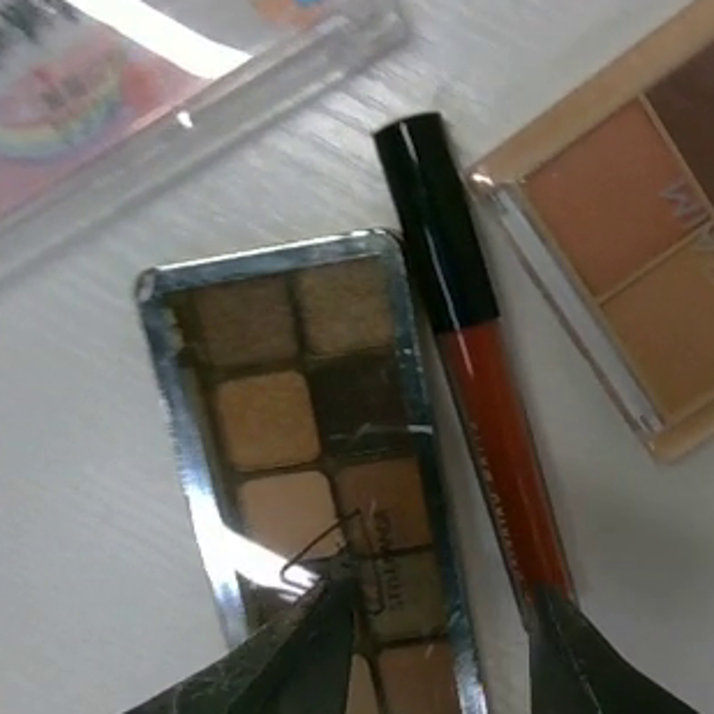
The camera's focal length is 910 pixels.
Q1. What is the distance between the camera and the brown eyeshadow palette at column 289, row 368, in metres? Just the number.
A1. 0.18

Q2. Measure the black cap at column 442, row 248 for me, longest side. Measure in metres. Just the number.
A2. 0.04

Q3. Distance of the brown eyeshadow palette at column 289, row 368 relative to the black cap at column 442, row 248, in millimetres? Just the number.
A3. 39

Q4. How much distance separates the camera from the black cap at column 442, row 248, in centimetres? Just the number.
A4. 17

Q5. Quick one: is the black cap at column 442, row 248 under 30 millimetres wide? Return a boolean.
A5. True

